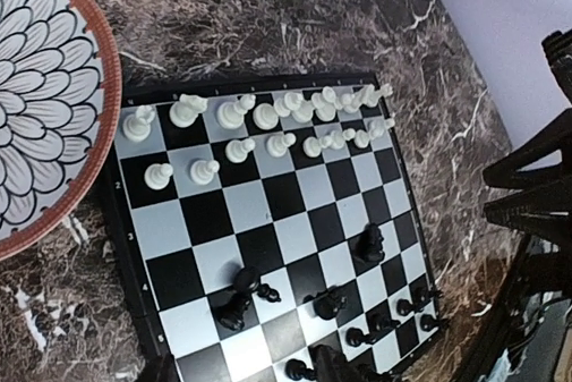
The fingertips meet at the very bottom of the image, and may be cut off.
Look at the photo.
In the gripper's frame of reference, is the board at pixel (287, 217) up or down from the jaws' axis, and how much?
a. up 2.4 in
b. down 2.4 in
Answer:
b
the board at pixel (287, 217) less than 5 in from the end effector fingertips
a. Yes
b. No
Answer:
b
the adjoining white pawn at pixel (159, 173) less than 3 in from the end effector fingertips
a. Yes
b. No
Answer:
b
